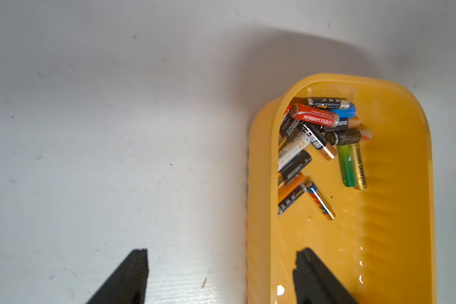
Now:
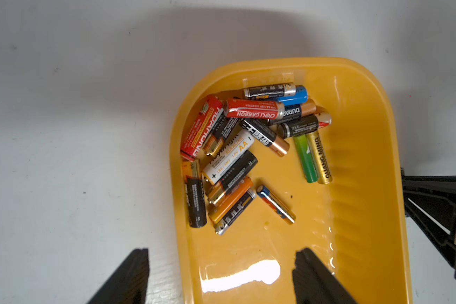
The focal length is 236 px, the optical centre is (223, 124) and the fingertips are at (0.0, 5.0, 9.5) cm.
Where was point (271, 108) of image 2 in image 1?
[329, 117]
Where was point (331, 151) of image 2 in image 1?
[367, 162]
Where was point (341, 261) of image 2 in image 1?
[367, 261]
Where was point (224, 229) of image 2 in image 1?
[279, 214]
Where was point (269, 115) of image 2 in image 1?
[327, 122]
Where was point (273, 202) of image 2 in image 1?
[318, 198]
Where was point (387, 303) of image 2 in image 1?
[412, 301]
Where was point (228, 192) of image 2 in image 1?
[286, 182]
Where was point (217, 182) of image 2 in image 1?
[279, 172]
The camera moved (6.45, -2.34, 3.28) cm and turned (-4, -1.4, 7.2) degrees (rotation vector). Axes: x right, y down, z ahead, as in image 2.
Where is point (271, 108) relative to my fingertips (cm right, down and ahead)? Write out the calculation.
Match in image 1: (329, 117)
Lens distortion: small
Without the rotation = (329, 117) rotated by (4, 1.4, -7.2) degrees = (334, 86)
Parallax in x = 334 − 271 = 63 px
Pixels from centre = 334 − 223 = 111 px
Depth = (focal length × move right − pixels from centre × move ahead) ÷ parallax = (236 × 6.45 − 111 × 3.28) ÷ 63 = (1522.2 − 364.08) ÷ 63 = 1158.12 ÷ 63 = 18.4 cm
Right of the camera = (x − centre x) × depth ÷ focal length = (271 − 223) × 18.4 ÷ 236 = 3.7 cm
Down from the camera = (y − centre y) × depth ÷ focal length = (108 − 124) × 18.4 ÷ 236 = -1.2 cm
From the fingertips = (right, down, depth) − fingertips = (3.7, -1.2, 18.4) − (0.0, 5.0, 9.5) = (3.7, -6.2, 8.9) cm
Between the fingers? no
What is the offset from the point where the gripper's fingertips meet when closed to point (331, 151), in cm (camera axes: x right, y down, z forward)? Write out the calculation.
Match in image 1: (367, 162)
Lens distortion: small
Without the rotation = (367, 162) rotated by (4, 1.4, -7.2) degrees = (377, 127)
Parallax in x = 377 − 331 = 46 px
Pixels from centre = 377 − 223 = 154 px
Depth = (focal length × move right − pixels from centre × move ahead) ÷ parallax = (236 × 6.45 − 154 × 3.28) ÷ 46 = (1522.2 − 505.12) ÷ 46 = 1017.08 ÷ 46 = 22.1 cm
Right of the camera = (x − centre x) × depth ÷ focal length = (331 − 223) × 22.1 ÷ 236 = 10.1 cm
Down from the camera = (y − centre y) × depth ÷ focal length = (151 − 124) × 22.1 ÷ 236 = 2.5 cm
From the fingertips = (right, down, depth) − fingertips = (10.1, 2.5, 22.1) − (0.0, 5.0, 9.5) = (10.1, -2.5, 12.6) cm
Between the fingers? no
